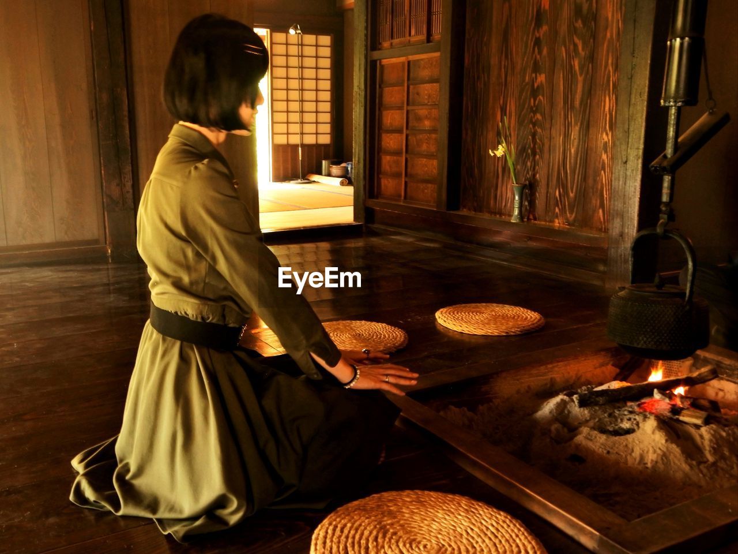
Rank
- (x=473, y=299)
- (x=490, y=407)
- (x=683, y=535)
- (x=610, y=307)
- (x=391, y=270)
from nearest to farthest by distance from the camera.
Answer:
(x=683, y=535), (x=610, y=307), (x=490, y=407), (x=473, y=299), (x=391, y=270)

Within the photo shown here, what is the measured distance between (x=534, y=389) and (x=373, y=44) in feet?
14.1

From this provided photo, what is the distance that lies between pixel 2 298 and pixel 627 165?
3.50 meters

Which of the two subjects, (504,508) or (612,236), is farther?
(612,236)

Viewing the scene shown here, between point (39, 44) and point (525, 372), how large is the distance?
3912mm

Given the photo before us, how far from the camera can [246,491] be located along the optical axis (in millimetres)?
1588

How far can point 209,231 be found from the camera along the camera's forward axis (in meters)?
1.47

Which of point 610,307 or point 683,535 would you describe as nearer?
point 683,535

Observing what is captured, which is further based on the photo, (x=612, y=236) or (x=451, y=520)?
(x=612, y=236)

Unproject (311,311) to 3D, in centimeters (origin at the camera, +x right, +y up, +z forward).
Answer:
(-13, -8, 158)

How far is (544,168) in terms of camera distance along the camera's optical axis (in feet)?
15.3

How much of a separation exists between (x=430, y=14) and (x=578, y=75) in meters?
1.56

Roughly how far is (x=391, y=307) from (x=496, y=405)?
4.22 ft

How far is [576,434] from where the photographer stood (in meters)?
2.17

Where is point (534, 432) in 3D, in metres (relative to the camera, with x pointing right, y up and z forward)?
(0.53, -0.50, 2.23)

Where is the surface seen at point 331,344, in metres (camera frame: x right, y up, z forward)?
(-0.09, -0.15, 1.59)

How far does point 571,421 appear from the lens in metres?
2.26

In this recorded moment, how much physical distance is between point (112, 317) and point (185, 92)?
217 cm

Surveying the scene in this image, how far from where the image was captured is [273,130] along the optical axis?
34.6 feet

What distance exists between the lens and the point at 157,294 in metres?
1.60

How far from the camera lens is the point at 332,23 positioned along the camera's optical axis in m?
10.6

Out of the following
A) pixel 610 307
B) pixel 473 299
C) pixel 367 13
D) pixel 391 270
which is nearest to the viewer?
pixel 610 307

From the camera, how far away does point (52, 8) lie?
15.1 ft
